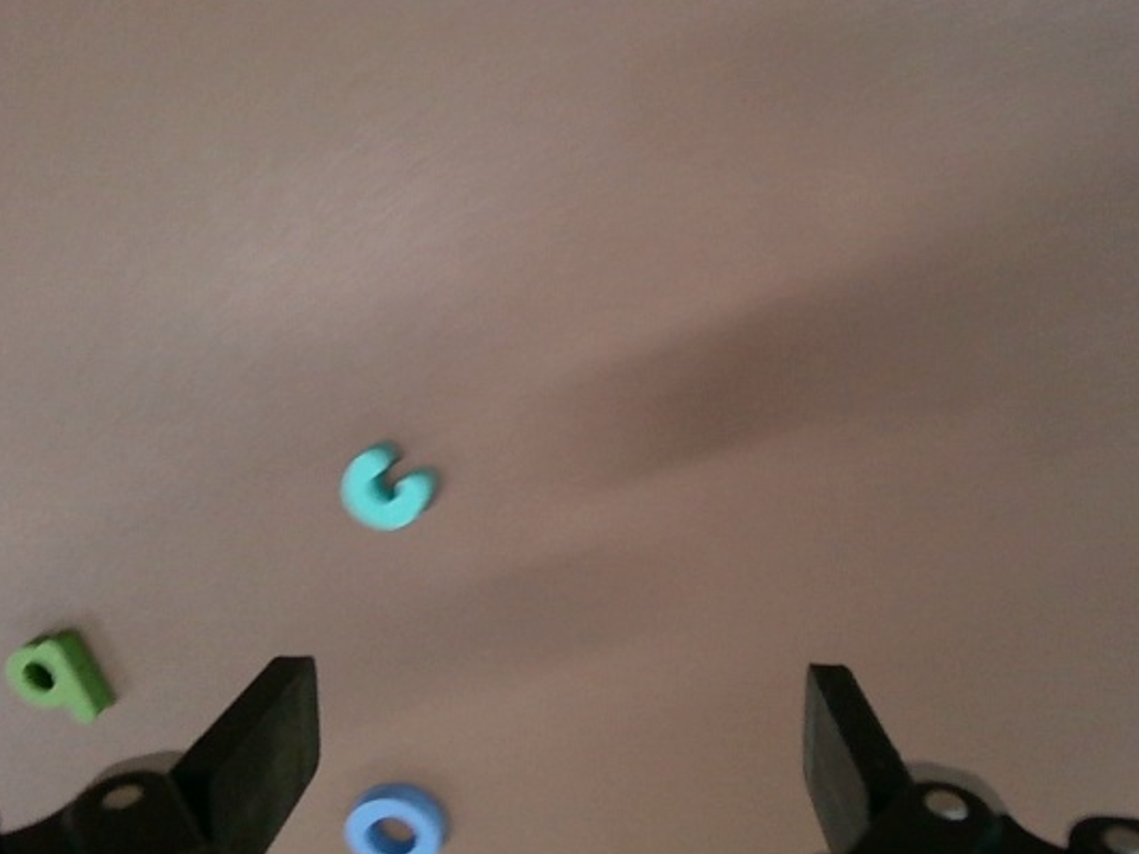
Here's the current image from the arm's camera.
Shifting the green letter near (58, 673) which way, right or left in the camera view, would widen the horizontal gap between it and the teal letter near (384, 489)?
Left.
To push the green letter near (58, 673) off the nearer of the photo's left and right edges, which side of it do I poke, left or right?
Right.
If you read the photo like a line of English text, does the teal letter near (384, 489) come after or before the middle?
Before.
